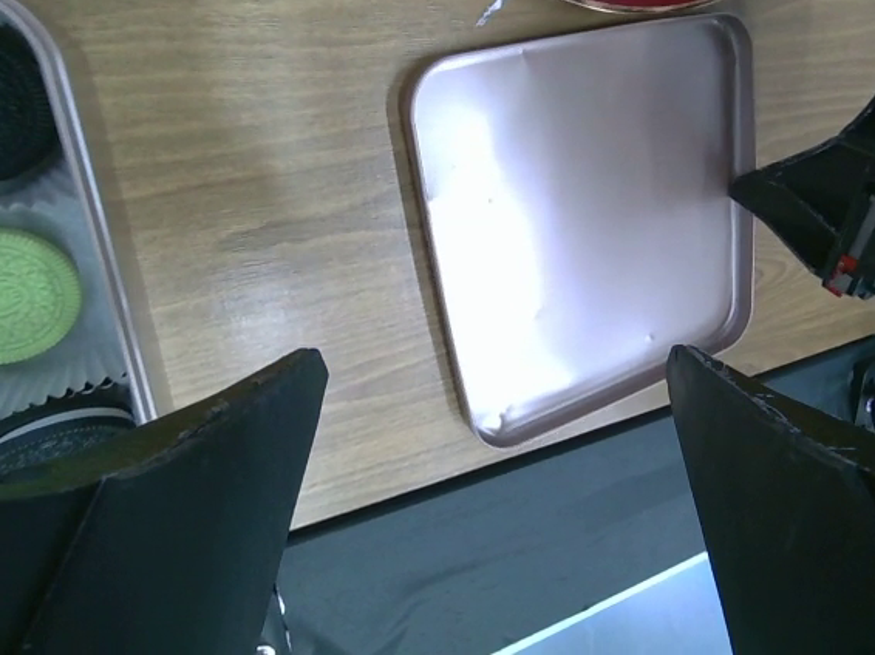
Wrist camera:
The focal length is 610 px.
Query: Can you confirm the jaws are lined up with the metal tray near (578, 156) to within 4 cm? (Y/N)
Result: N
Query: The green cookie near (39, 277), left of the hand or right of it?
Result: left
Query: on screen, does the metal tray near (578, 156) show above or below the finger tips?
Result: above
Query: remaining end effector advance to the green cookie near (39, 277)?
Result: 43 mm
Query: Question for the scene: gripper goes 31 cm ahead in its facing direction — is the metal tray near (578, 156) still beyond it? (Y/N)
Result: N
